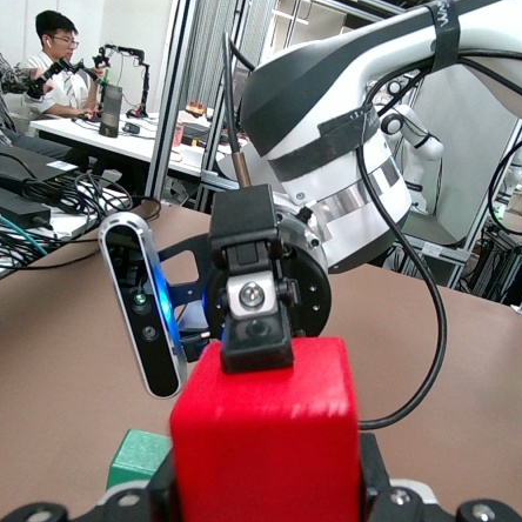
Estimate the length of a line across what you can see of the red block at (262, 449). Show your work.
Physical size ≈ 4.9 cm
Edges: (173, 453), (357, 445)
Apparent size = √((357 − 173)² + (453 − 445)²) = 184 px
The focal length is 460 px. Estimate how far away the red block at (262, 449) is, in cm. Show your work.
Distance = focal length × physical size ÷ apparent size = 460 × 4.9 ÷ 184 = 12.2 cm
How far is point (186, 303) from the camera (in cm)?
29.7
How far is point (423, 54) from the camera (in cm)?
39.6
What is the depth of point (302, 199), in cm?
40.8
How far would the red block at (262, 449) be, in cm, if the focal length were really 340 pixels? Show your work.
Distance = focal length × physical size ÷ apparent size = 340 × 4.9 ÷ 184 = 9.1 cm
